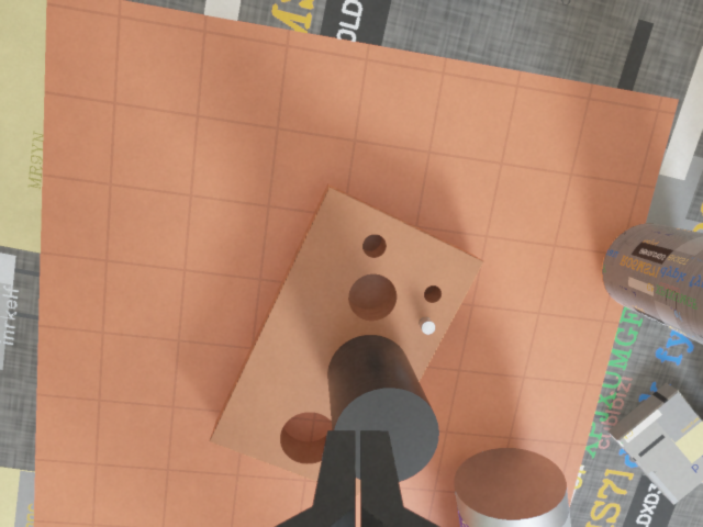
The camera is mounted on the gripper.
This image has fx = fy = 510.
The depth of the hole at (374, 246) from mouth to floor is 2 cm.
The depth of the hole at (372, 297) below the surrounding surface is 2 cm.
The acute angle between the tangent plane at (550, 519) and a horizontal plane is 20 deg.
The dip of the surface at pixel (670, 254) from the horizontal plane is 90 deg.
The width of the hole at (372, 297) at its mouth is 3 cm.
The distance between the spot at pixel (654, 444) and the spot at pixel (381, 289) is 21 cm.
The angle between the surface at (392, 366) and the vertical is 0 deg.
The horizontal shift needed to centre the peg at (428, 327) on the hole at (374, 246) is 5 cm.
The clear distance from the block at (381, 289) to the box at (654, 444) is 14 cm.
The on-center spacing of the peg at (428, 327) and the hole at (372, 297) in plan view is 3 cm.
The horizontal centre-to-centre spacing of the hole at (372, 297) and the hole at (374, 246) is 3 cm.
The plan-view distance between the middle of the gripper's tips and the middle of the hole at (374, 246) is 4 cm.
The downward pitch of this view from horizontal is 77 deg.
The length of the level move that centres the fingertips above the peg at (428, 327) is 6 cm.
